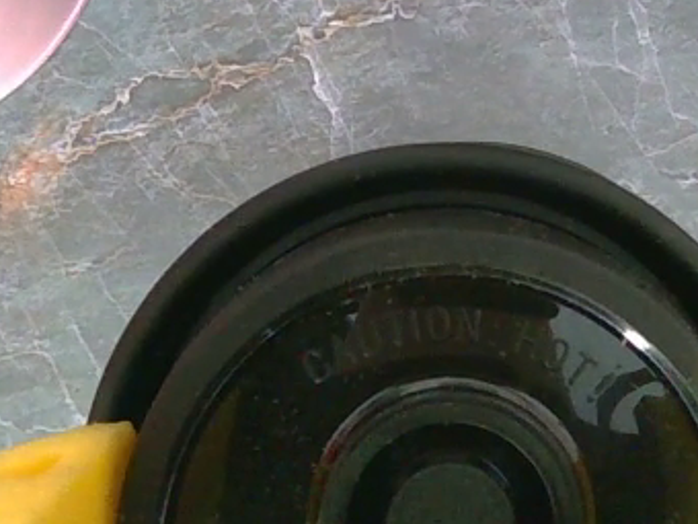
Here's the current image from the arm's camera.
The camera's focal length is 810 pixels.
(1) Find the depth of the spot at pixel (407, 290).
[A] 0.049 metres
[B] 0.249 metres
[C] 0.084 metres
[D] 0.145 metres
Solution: C
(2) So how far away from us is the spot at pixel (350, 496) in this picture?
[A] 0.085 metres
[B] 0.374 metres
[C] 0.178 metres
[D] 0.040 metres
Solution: A
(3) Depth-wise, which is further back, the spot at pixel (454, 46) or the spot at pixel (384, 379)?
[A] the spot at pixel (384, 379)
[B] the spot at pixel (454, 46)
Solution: B
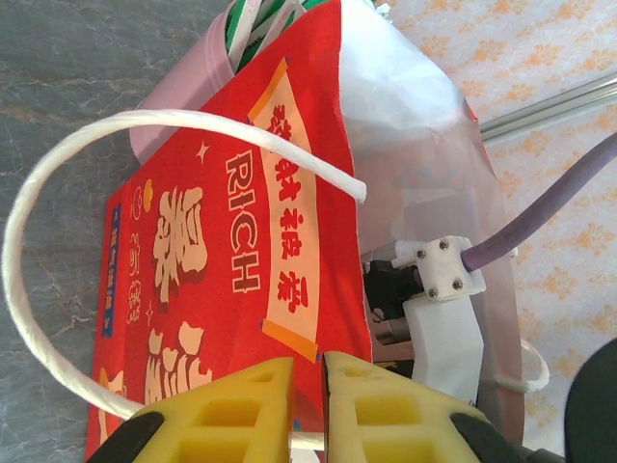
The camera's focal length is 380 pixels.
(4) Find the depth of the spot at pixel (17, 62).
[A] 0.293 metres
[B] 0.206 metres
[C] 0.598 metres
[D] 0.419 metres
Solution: A
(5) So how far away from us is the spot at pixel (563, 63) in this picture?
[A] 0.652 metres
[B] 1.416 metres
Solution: A
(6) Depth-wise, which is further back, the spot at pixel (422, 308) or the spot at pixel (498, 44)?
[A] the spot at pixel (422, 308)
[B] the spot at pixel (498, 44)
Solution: B
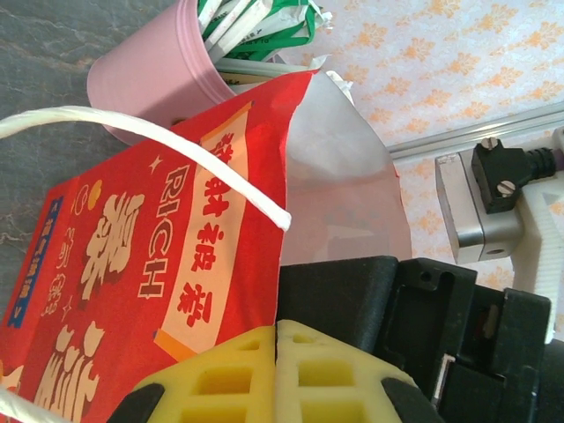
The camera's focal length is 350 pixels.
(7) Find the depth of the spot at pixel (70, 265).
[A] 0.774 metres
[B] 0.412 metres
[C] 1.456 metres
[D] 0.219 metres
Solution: D
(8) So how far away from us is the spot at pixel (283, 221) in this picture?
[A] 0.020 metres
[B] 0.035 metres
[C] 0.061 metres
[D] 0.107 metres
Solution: D
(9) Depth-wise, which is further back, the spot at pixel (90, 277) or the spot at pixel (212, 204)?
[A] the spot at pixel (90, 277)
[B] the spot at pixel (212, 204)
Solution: A
